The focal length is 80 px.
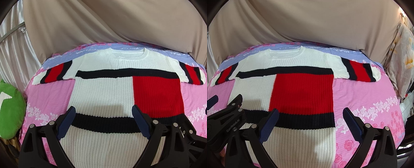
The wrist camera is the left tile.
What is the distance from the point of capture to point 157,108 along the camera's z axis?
20.0 centimetres

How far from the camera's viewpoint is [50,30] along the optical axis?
0.39 meters

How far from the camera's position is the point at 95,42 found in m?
0.57

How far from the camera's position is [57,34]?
1.465 ft

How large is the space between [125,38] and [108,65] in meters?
0.29

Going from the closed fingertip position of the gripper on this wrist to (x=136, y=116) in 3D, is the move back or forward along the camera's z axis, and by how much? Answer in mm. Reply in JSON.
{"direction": "back", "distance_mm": 34}

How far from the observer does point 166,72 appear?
0.893ft

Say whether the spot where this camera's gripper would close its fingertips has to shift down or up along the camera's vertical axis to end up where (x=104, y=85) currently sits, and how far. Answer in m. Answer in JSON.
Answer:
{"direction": "up", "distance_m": 0.031}

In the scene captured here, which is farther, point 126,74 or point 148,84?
point 126,74

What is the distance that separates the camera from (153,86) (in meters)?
0.25

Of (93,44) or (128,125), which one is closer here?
(128,125)

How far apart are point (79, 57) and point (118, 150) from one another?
47.3cm

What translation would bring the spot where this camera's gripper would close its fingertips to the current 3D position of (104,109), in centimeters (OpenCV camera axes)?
(0.2, 4.0, 10.2)

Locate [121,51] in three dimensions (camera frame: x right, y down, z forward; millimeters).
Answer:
(97, -188, 413)

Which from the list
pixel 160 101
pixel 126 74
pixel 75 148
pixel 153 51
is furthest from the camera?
pixel 153 51

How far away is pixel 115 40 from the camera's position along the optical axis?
515 millimetres

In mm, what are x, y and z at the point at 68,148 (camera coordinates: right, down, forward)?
(-107, 190, 160)

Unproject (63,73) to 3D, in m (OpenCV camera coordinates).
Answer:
(-0.214, -0.056, 0.378)

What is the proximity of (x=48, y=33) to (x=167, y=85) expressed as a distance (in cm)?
81.4

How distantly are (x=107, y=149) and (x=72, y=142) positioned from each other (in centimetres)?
10.2

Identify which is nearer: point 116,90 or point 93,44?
point 116,90

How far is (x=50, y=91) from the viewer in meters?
0.33

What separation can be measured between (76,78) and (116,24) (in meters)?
0.39

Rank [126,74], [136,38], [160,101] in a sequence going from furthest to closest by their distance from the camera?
[136,38] → [126,74] → [160,101]

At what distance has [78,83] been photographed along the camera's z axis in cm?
30.8

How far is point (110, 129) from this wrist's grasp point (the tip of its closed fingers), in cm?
10.5

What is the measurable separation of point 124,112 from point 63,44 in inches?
26.22
